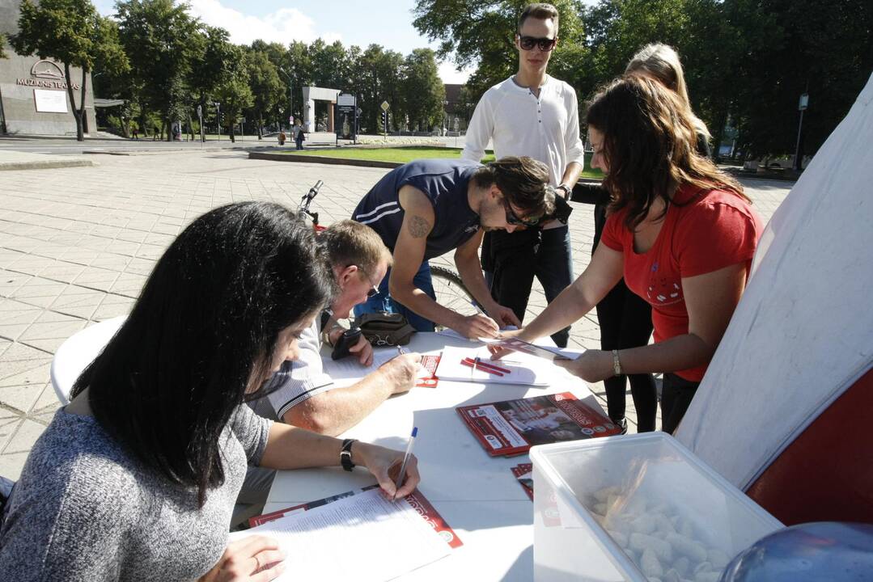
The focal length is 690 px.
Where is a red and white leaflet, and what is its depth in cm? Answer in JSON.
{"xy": [534, 423], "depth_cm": 159.4}
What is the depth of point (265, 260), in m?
1.10
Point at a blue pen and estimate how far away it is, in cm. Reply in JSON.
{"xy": [405, 461], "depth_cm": 137.1}
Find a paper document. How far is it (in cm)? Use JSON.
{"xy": [494, 369], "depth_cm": 192.0}
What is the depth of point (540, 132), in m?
2.98
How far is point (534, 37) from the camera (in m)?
2.86
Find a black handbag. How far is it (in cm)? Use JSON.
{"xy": [385, 328], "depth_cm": 212.1}
